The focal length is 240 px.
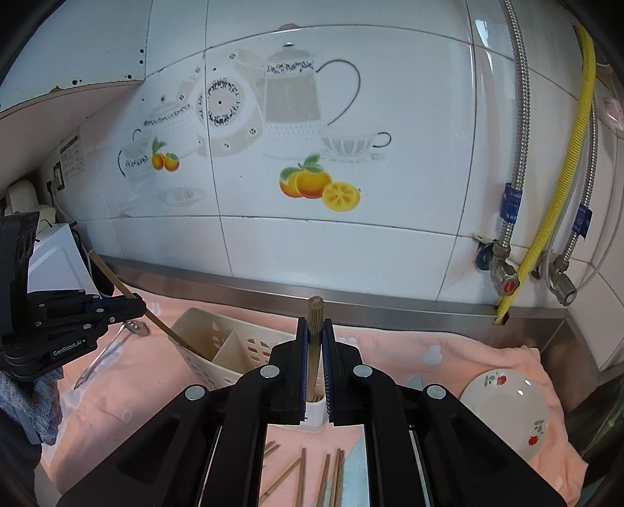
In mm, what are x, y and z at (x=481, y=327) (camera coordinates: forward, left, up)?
(299, -267, -97)

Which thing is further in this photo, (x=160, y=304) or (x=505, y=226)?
(x=160, y=304)

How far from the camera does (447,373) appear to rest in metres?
0.320

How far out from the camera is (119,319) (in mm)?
154

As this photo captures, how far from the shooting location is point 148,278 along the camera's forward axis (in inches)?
16.65

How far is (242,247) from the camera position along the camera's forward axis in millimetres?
352

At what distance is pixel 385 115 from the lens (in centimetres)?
21.2

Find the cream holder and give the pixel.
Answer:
(218,347)

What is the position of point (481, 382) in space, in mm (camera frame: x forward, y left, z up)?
(277, -271, -186)

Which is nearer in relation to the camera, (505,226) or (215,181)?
(505,226)

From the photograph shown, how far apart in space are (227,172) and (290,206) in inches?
3.89

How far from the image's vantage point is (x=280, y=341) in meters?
0.260

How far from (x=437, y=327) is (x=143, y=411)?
0.488 m

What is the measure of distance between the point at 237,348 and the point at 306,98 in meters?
0.310

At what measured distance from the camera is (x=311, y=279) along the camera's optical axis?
35.4 cm

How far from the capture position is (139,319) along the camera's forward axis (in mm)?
424

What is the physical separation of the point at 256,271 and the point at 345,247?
0.482ft

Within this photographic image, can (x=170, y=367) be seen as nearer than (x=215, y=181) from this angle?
No
